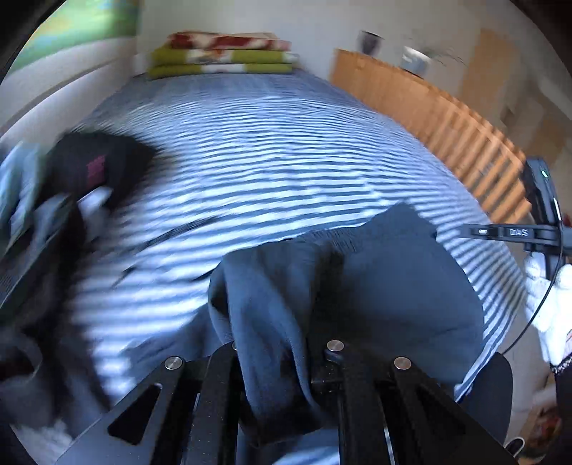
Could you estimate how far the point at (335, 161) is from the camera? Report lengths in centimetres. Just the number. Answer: 41.0
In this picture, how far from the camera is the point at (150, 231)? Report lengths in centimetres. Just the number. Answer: 24.9
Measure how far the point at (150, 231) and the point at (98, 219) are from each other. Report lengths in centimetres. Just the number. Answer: 8.6
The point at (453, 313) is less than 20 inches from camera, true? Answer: Yep.
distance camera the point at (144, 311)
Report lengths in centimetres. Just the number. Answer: 19.2
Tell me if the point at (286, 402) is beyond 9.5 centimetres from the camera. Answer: Nope.
